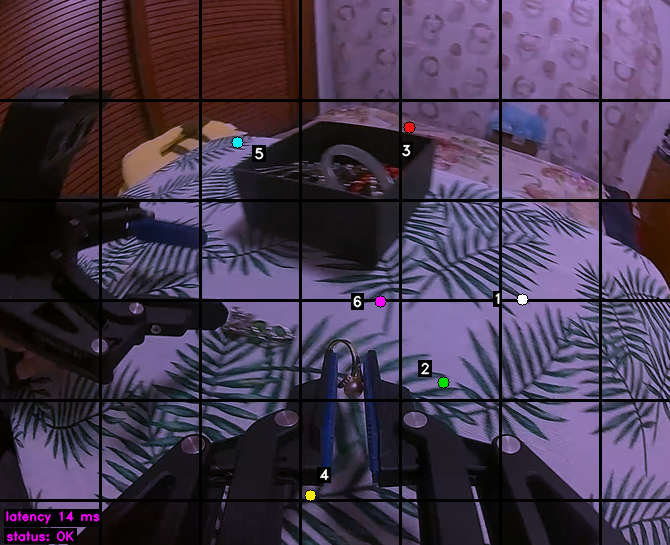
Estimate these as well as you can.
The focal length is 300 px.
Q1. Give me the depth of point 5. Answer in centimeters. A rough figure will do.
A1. roughly 43 cm

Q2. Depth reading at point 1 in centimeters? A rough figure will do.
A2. roughly 18 cm

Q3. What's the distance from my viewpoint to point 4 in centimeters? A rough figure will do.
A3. roughly 11 cm

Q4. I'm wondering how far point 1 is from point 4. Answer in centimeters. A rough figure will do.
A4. roughly 18 cm

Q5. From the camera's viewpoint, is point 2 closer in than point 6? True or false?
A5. true

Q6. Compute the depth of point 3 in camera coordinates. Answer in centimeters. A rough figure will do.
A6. roughly 124 cm

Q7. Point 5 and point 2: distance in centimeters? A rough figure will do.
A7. roughly 45 cm

